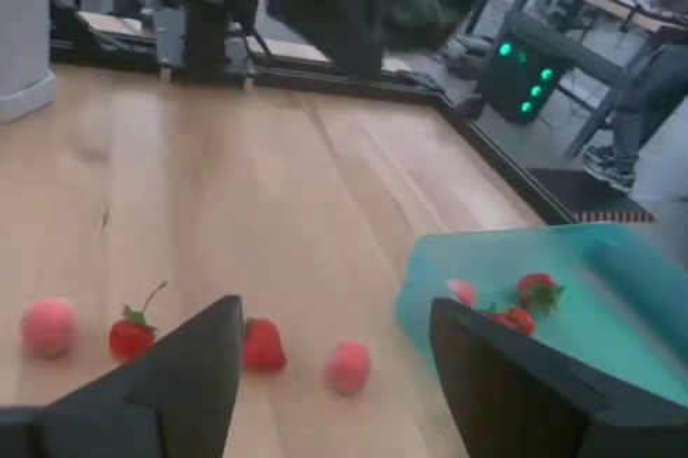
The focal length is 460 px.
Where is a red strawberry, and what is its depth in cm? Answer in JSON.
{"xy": [265, 355], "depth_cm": 28.7}
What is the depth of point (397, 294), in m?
0.385
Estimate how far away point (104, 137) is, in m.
0.449
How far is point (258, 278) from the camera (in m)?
0.362
